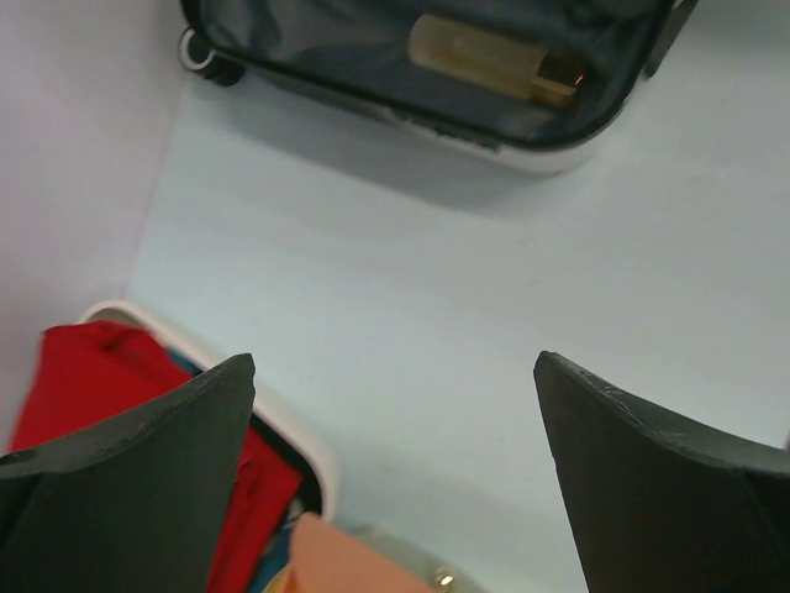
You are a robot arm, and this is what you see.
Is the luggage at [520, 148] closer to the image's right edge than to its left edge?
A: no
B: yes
B
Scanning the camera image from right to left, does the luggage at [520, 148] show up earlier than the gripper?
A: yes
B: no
A
